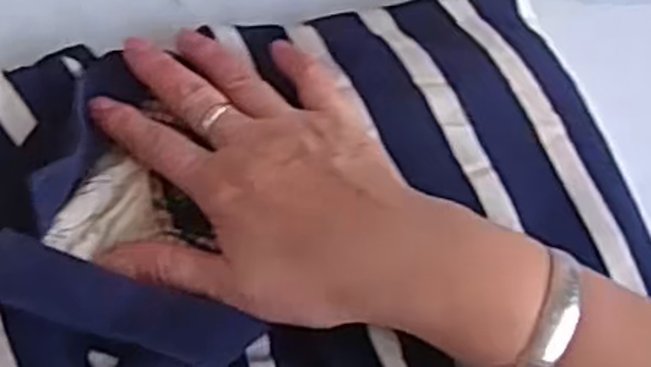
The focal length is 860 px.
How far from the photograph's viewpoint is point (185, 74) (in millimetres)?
393

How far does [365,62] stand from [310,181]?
9.7cm

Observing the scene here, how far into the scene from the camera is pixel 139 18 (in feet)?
1.483

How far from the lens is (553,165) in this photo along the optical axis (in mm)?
413

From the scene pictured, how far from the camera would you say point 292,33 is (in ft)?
1.438

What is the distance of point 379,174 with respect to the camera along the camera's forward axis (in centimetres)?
35.2

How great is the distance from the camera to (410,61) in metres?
0.424

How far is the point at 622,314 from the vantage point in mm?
322

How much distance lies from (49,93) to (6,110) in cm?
2.2

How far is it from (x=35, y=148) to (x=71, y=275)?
2.85 inches

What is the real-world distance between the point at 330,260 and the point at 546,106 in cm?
14.8

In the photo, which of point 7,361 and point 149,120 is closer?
point 7,361

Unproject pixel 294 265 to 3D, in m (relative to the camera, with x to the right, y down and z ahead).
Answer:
(-0.013, 0.033, 0.341)

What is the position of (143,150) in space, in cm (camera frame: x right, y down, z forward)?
(-8.2, -1.5, 38.2)

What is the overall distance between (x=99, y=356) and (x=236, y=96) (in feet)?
0.431

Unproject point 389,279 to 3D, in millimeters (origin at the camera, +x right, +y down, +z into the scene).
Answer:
(24, 37, 334)

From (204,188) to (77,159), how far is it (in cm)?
5.6

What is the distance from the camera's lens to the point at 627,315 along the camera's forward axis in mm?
322

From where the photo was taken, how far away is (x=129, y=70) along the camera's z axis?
406mm
